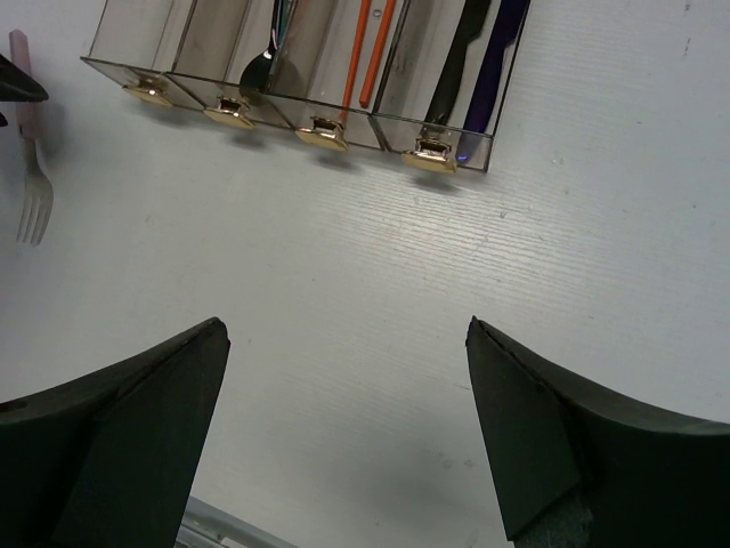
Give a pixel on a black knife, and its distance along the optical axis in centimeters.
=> (456, 69), 34 centimetres
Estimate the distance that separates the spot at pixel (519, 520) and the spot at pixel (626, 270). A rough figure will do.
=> Best guess: 26 centimetres.
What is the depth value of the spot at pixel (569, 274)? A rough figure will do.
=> Maybe 31 centimetres.
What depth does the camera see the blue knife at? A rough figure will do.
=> Maybe 33 centimetres.
